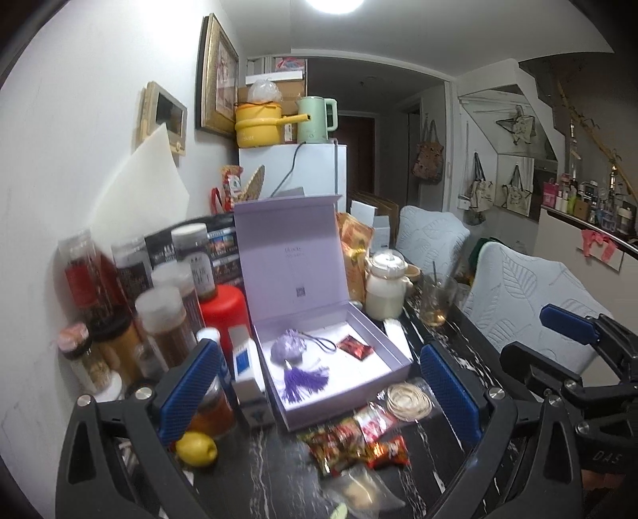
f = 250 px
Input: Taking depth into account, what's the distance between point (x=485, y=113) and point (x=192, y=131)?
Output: About 2398 mm.
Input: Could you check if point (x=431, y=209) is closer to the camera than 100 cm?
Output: No.
